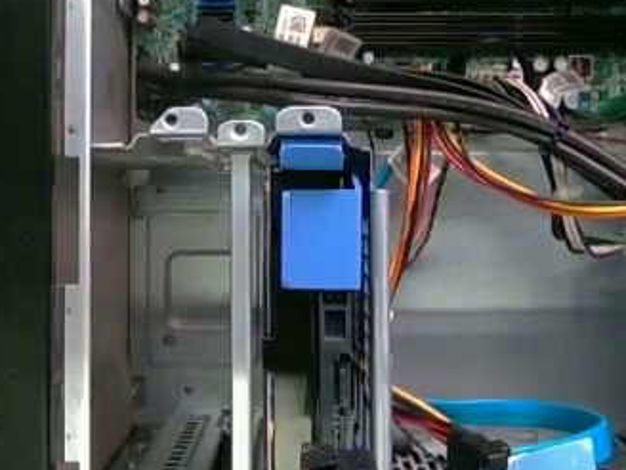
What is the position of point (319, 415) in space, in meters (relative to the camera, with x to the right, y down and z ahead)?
(0.002, 0.048, 0.204)

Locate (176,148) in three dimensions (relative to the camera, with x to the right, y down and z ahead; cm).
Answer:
(-4.0, -2.6, 22.0)

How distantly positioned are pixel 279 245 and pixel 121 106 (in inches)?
5.72

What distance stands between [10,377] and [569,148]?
0.662 ft

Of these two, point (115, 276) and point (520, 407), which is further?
point (115, 276)

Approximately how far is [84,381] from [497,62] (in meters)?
0.221

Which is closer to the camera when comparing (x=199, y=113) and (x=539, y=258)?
(x=199, y=113)

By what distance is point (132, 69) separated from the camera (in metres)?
0.326

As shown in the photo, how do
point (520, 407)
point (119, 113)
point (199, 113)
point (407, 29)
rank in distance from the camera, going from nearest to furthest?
point (199, 113), point (520, 407), point (119, 113), point (407, 29)

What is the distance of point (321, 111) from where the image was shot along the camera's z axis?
195 mm

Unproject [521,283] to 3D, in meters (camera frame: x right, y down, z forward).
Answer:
(0.097, 0.022, 0.356)

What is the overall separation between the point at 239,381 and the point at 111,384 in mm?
114

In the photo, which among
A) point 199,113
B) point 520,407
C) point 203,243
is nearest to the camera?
point 199,113

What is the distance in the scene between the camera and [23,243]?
0.180 metres

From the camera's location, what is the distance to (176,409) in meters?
0.349

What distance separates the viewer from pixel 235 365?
0.201m

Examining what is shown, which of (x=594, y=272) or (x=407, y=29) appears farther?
(x=594, y=272)

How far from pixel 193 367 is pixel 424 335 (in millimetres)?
108

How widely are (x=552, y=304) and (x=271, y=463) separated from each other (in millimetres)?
198

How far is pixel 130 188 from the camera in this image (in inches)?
13.61

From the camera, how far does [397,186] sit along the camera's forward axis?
29.4cm

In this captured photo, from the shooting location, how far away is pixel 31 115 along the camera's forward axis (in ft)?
0.587

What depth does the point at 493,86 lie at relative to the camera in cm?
30.9
